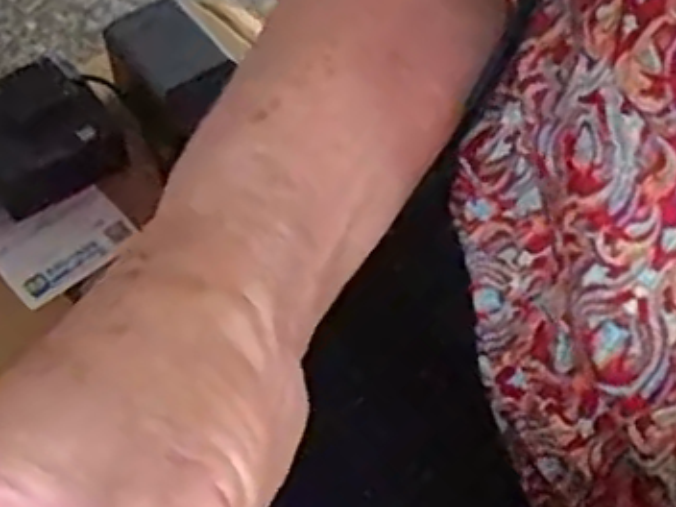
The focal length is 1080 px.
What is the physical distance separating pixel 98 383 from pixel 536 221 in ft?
0.63

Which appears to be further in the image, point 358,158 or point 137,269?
point 358,158

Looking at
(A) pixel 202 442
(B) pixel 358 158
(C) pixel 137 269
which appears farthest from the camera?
(B) pixel 358 158

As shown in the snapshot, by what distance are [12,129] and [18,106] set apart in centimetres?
1.4

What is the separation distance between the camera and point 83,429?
18.6 cm

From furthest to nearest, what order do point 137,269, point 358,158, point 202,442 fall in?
point 358,158, point 137,269, point 202,442

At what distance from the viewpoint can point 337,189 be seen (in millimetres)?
247

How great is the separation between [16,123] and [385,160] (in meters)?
0.41

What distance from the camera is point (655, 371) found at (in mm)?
282

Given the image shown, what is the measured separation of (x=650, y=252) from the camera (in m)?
0.27

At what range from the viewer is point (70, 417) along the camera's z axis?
188 millimetres

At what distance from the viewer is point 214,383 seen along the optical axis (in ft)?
0.63

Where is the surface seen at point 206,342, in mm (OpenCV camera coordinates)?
(-24, 16, 197)

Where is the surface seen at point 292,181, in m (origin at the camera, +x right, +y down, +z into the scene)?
(-0.010, -0.016, 0.236)

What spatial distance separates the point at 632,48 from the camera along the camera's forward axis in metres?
0.23

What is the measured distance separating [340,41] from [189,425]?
109mm

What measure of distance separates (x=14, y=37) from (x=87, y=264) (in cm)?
55.0

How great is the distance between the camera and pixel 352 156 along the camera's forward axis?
9.94 inches

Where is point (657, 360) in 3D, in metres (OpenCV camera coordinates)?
(0.082, 0.028, 0.281)

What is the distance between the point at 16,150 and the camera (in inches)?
24.42

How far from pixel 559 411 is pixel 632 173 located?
93 mm

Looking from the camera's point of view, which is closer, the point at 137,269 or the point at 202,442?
the point at 202,442
